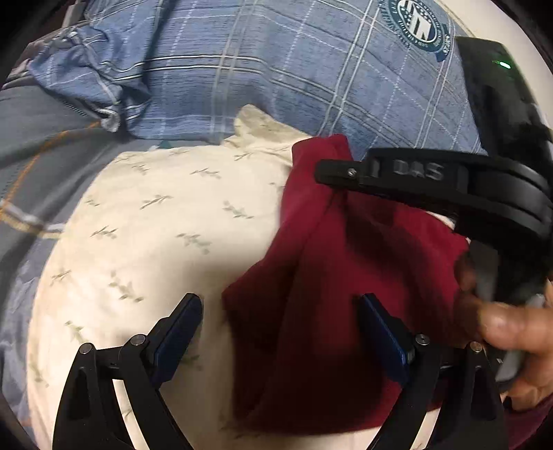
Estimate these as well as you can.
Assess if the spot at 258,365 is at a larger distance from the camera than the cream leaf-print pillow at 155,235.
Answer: no
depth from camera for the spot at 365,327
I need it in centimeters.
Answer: 9.7 centimeters
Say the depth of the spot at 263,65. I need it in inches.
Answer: 7.9 inches
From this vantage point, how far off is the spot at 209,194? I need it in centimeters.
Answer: 17.1 centimeters
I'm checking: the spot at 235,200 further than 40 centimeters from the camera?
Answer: no
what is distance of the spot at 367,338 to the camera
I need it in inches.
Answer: 3.7 inches
